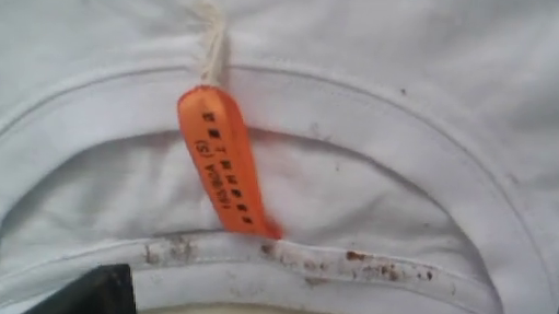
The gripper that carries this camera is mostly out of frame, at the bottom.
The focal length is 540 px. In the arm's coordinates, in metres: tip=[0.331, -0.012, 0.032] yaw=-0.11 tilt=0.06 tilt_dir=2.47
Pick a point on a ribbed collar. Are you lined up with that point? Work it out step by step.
Ribbed collar: pixel (359, 285)
Going straight down, the gripper lands at: (357, 220)
Offset right in the image ≈ 0.002 m
Offset up in the image ≈ -0.023 m
Image right, in the arm's axes = (cos(yaw), sin(yaw)) = (cos(-0.11), sin(-0.11)) = (0.994, -0.110)
Image up, in the arm's axes = (-sin(yaw), cos(yaw)) = (0.110, 0.994)
Move = offset right × image right + offset up × image up = 0.002 × (0.994, -0.110) + (-0.023) × (0.110, 0.994) = (-0.001, -0.023) m
Target = tip + move = (0.331, -0.012) + (-0.001, -0.023) = (0.330, -0.035) m
Distance to move = √((-0.001)² + (-0.023)²) = 0.023 m
Lined up (within 0.02 m)? 0.023 ≥ 0.02, so no
